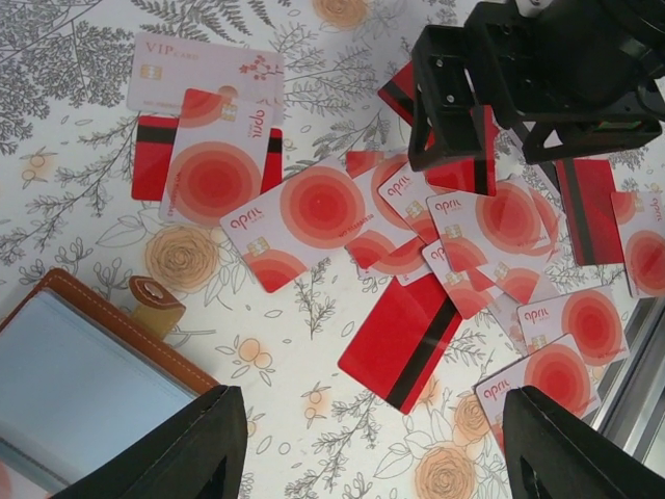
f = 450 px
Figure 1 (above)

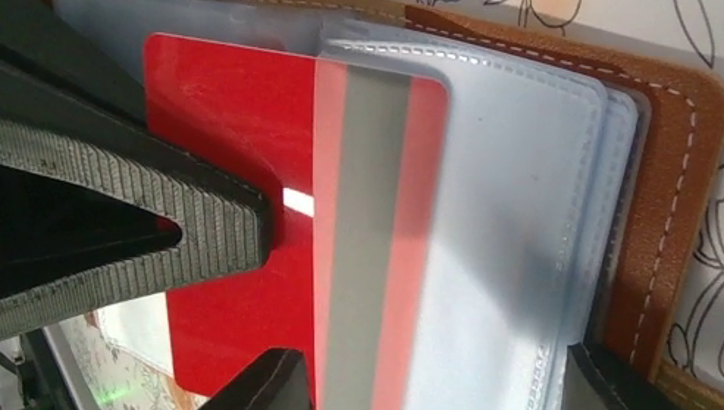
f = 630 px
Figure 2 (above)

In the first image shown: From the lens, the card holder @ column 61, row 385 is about twenty-two centimetres away.
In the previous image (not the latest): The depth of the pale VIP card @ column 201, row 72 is twenty-nine centimetres.
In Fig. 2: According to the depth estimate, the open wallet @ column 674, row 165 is eight centimetres from the camera.
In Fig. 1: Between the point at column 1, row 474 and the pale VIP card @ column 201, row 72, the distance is twenty-four centimetres.
